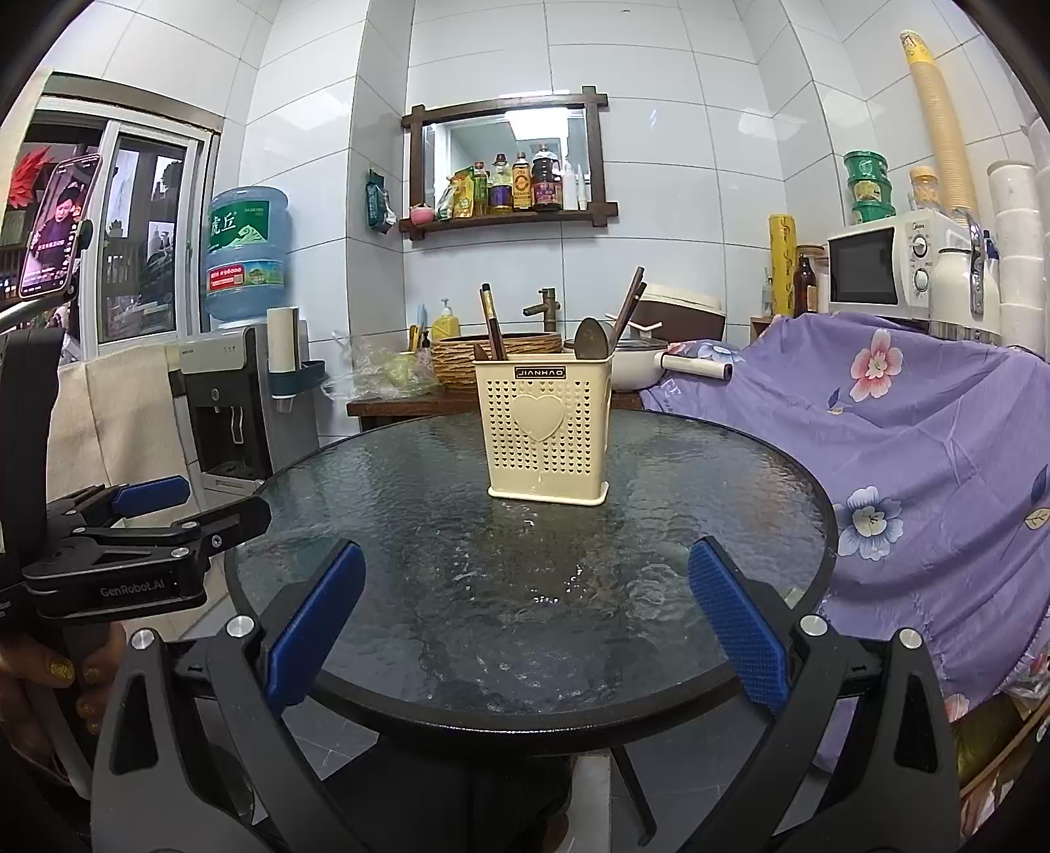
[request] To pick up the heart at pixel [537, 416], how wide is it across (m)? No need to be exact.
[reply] 0.05 m.
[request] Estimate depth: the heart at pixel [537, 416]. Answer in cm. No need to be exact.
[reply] 42 cm.
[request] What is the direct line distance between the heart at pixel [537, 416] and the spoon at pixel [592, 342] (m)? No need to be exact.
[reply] 0.10 m.
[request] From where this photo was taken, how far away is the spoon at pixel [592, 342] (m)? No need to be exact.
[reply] 0.41 m.
